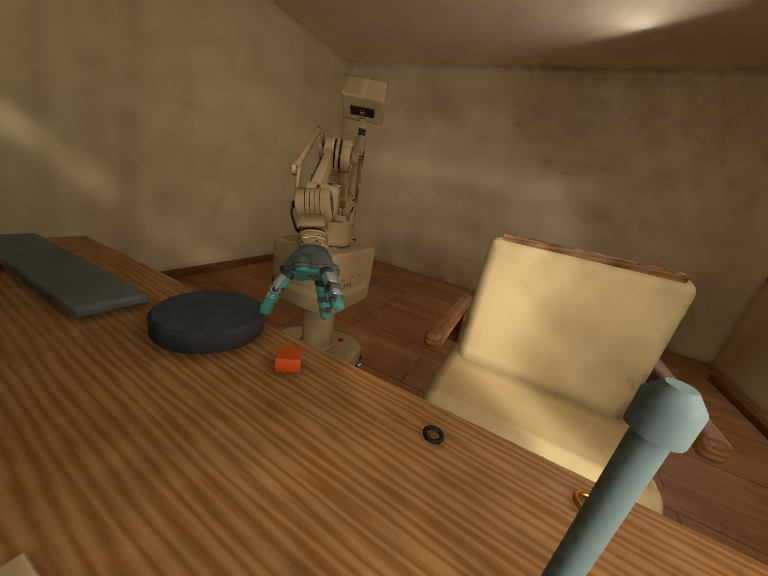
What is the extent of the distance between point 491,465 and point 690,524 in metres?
1.580

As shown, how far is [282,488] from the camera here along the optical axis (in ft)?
1.261

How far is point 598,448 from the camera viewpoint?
2.801 ft

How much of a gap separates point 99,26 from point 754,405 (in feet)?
18.154

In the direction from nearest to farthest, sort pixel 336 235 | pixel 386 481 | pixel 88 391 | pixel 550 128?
pixel 386 481 → pixel 88 391 → pixel 336 235 → pixel 550 128

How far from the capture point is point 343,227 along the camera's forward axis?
1293mm

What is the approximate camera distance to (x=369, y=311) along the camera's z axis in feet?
8.935

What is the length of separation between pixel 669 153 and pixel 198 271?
4.625 m

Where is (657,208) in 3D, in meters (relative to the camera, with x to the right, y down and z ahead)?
(2.729, -0.793, 2.945)

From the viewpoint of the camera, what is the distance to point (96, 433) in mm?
408

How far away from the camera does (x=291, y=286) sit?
1314 millimetres

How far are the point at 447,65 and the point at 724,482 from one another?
4267 millimetres

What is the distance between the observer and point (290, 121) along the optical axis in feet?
11.398

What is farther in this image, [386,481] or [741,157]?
[741,157]

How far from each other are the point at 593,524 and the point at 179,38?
135.91 inches

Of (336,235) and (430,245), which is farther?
(430,245)

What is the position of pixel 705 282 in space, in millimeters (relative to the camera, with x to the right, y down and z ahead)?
(3168, -54, 2908)

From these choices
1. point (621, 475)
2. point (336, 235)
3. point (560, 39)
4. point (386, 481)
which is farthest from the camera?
point (560, 39)

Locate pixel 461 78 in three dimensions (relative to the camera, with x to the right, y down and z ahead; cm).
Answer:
(90.9, -245.8, 346.2)

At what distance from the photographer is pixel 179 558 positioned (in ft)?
0.989

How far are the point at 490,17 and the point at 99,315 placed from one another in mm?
3286

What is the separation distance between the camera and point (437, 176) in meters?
3.836

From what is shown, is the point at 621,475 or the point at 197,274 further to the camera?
the point at 197,274
